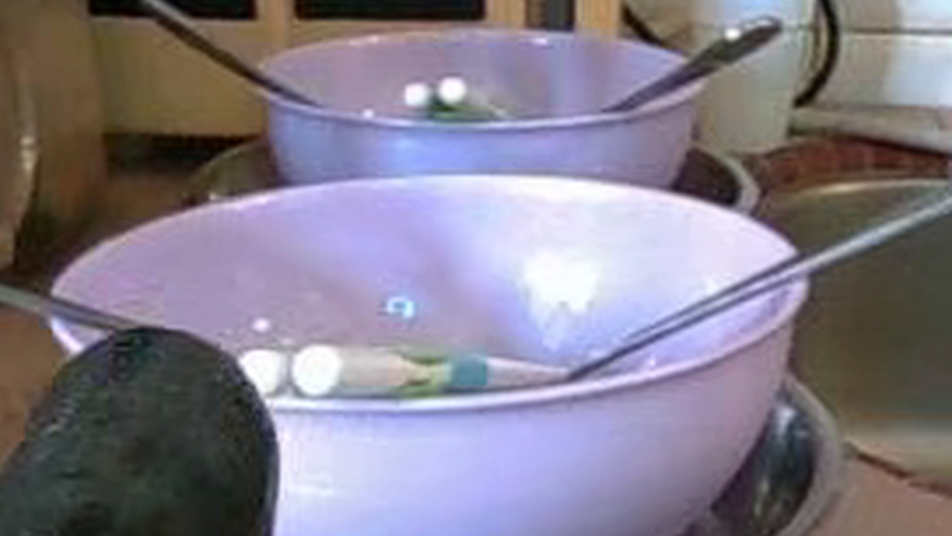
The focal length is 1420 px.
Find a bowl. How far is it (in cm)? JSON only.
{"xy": [554, 78], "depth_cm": 50.9}
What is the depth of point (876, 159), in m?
0.627
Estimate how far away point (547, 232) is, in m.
0.344
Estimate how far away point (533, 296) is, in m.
0.341
